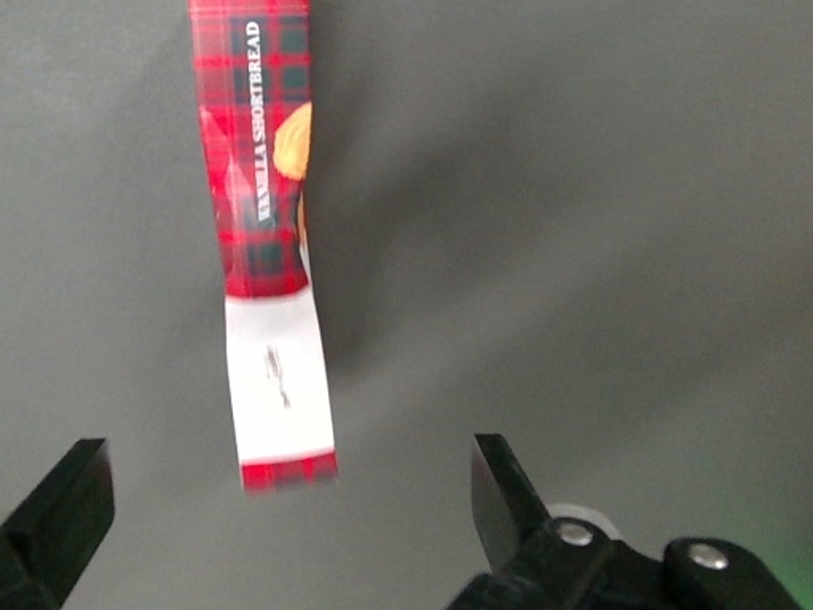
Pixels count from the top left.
Prompt: how far should the hand go to the side and up or down to be in front of the plaid box at (268,212)
Reply in plain English.
Response: In the plane normal to the approach direction, the tool must move to align with the plaid box at (268,212) by 1.1 cm left and 5.2 cm up.

Prompt: In the approach direction, what's the distance between the fingertips and the plaid box at (268,212)? Reply in plain English.
Response: In the pointing direction, the distance still to close between the jaws and the plaid box at (268,212) is 7.5 cm.

